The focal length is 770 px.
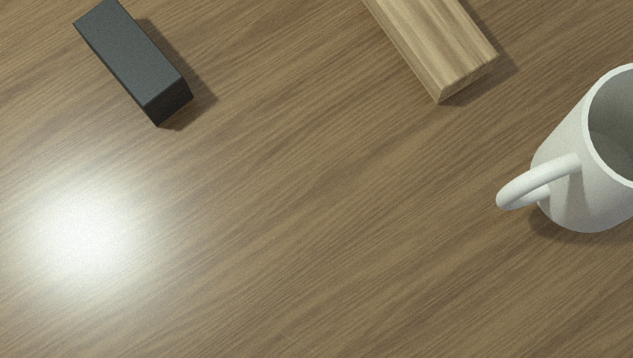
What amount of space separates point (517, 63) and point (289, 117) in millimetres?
150

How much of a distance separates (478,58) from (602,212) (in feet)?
0.391

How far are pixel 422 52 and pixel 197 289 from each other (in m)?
0.198

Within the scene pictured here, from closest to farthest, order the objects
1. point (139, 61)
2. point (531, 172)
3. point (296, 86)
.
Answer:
1. point (531, 172)
2. point (139, 61)
3. point (296, 86)

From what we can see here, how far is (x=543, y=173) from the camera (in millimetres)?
381

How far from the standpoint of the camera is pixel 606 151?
470 millimetres

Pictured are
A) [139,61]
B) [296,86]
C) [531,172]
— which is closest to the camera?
[531,172]

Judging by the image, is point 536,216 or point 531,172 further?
point 536,216

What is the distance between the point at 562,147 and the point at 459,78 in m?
0.085

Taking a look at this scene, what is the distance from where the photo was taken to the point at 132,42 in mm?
460

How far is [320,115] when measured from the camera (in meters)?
0.485

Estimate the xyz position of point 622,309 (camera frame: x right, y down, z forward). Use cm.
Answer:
(18.0, 7.7, 45.0)

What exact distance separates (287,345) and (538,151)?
190 millimetres

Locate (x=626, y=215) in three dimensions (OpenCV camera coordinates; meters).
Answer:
(0.167, 0.020, 0.413)

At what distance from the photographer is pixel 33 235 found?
0.469m

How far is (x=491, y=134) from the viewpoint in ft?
1.570

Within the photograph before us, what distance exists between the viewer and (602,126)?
1.516 ft

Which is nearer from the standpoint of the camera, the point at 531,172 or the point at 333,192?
the point at 531,172

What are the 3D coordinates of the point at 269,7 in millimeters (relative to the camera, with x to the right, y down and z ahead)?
(-31, -113, 504)

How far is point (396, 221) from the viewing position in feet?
1.529

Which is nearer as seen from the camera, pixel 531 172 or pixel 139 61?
pixel 531 172

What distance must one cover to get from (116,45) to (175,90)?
0.044m

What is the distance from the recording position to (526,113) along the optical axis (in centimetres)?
48.2
